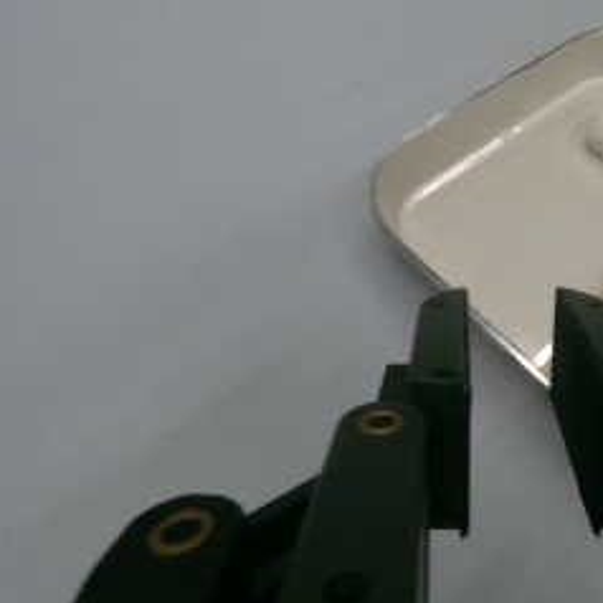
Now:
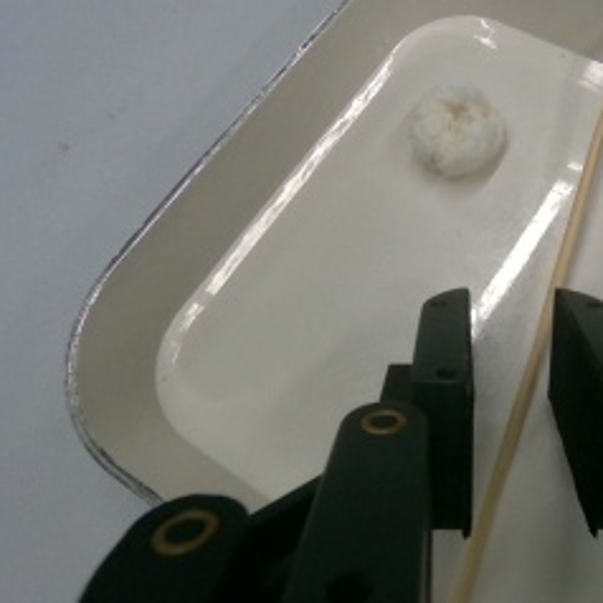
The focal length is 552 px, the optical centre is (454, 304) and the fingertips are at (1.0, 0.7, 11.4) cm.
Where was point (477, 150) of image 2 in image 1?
out of view
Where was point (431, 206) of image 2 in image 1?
[588, 172]
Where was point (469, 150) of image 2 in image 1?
out of view
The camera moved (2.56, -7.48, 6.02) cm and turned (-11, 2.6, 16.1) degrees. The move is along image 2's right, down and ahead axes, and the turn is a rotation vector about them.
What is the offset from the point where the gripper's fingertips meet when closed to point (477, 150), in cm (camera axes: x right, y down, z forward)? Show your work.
Match in image 1: out of view, so can't triangulate
Estimated depth: about 12.9 cm
Right of the camera = (x - centre x) * depth / focal length = (477 - 454) * 12.9 / 552 = 0.5 cm
Down from the camera = (y - centre y) * depth / focal length = (150 - 304) * 12.9 / 552 = -3.6 cm
From the fingertips = (right, down, depth) - fingertips = (0.5, -3.6, 12.9) - (1.0, 0.7, 11.4) = (-0.5, -4.3, 1.5) cm
Is that point where the fingertips would close? no
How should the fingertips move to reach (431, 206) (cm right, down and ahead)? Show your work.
Match in image 1: (588, 172)
Lens distortion: small
With the camera's turn undone = (588, 172) rotated by (11, -2.6, -16.1) degrees = (511, 24)
Disparity in y = 24 - 206 = -182 px
Pixels from centre = 24 - 304 = -280 px
Depth = (focal length * move down - pixels from centre * move ahead) / disparity = (552 * (-7.48) - (-280) * 6.02) / (-182) = (-4128.96 - (-1685.6)) / (-182) = -2443.36 / (-182) = 13.4 cm
Right of the camera = (x - centre x) * depth / focal length = (431 - 454) * 13.4 / 552 = -0.6 cm
Down from the camera = (y - centre y) * depth / focal length = (206 - 304) * 13.4 / 552 = -2.4 cm
From the fingertips = (right, down, depth) - fingertips = (-0.6, -2.4, 13.4) - (1.0, 0.7, 11.4) = (-1.6, -3.1, 2.0) cm
Is that point where the fingertips would close? no
